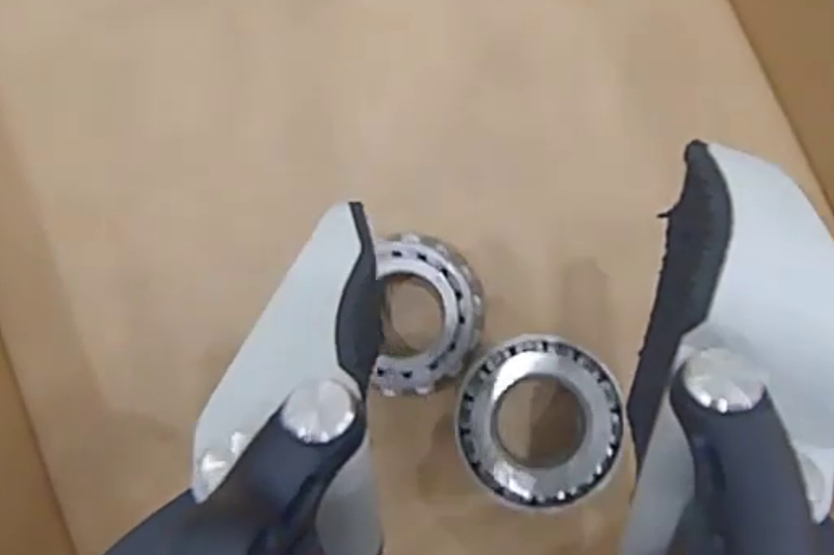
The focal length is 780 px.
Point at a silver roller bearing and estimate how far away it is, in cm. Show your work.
Pixel: (515, 474)
Edge pixels: (540, 335), (540, 508)
Size in the image = 508 - 335 = 173 px
Physical size: about 3.7 cm
Distance = focal length * physical size / size in the image = 780 * 3.7 / 173 = 16.7 cm
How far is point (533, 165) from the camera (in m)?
0.188
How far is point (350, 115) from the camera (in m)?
0.189
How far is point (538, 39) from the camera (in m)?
0.192
